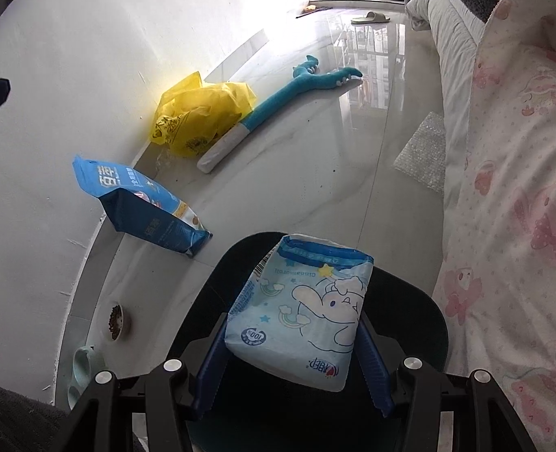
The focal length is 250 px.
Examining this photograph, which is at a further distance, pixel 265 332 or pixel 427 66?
pixel 427 66

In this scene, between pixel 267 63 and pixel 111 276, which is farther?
pixel 267 63

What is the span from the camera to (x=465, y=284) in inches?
6.03

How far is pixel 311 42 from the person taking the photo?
3.274 ft

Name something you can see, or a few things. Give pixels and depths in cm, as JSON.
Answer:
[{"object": "blue cartoon tissue pack", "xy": [305, 314], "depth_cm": 10.4}, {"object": "dark bin", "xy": [415, 334], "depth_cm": 17.1}]

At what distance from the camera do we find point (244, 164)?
2.245ft

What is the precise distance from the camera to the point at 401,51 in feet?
2.650

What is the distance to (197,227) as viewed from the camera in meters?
0.588

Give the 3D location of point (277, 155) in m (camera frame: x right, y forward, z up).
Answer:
(-0.002, 0.663, 0.191)

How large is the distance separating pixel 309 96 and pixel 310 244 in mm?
778

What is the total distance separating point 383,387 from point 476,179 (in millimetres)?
210

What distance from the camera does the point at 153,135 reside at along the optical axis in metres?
0.661

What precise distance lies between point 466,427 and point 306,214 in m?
0.525

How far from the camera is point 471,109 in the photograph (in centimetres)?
17.8

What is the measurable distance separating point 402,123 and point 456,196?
18.61 inches

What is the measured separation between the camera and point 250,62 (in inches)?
40.26

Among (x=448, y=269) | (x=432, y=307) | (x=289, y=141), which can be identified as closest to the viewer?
(x=432, y=307)

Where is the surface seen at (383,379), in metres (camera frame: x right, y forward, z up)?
(0.034, 0.065, -0.049)
